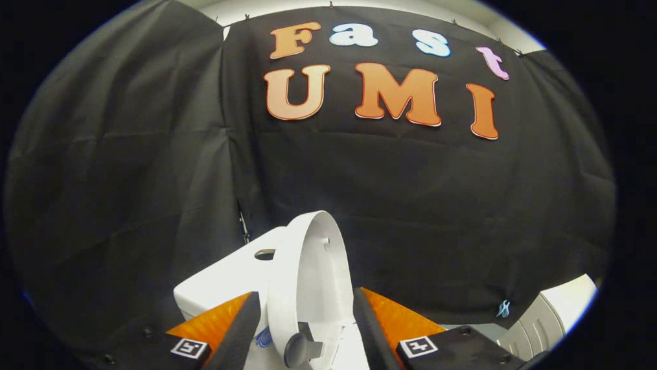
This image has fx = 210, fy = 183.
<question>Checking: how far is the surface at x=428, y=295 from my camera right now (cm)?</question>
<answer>Approximately 88.1 centimeters.</answer>
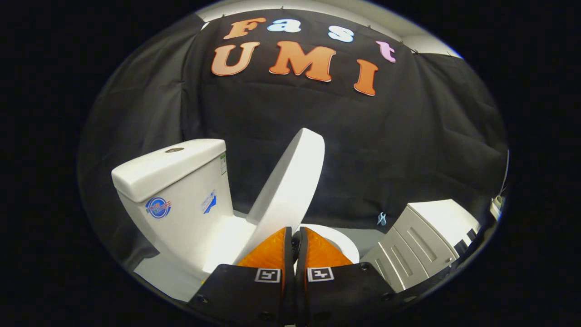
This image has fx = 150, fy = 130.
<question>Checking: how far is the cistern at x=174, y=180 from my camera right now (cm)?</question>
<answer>Approximately 20.2 centimeters.</answer>
